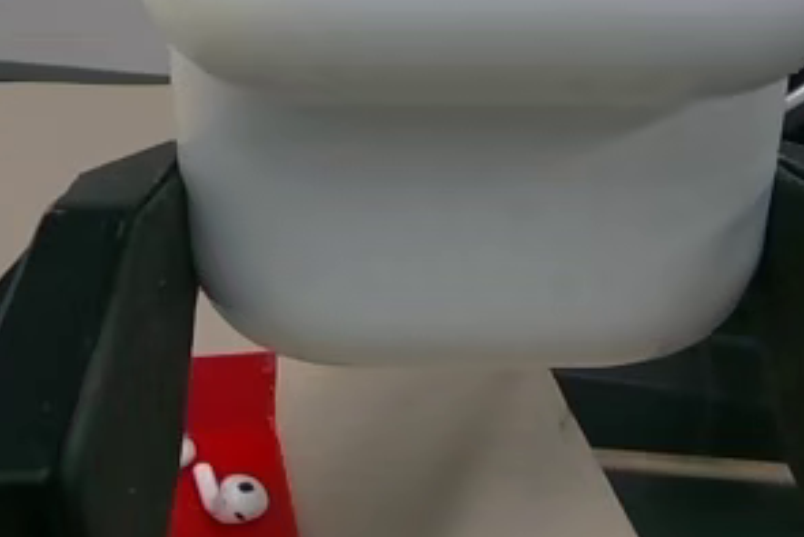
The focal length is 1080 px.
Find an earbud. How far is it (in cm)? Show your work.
Position in the image: (238, 500)
Edge pixels: (197, 488), (265, 507)
Apparent size = √((265 − 197)² + (507 − 488)²) = 71 px
Physical size ≈ 2.2 cm
Depth = focal length × physical size ÷ apparent size = 1080 × 2.2 ÷ 71 = 33.5 cm
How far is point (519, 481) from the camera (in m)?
0.34
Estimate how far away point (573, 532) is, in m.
0.32
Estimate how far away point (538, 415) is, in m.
0.38
